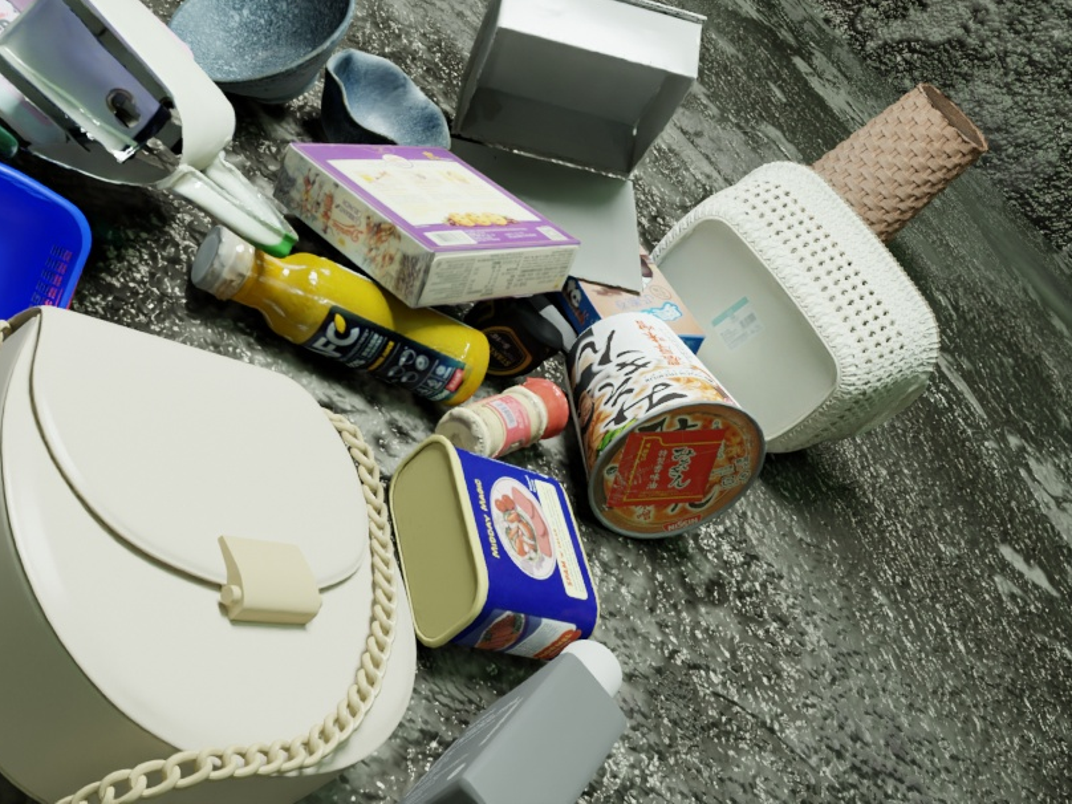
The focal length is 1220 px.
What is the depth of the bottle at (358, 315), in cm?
73.2
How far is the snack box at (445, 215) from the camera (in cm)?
79.3
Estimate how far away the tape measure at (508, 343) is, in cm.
83.2
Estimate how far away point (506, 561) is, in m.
0.653
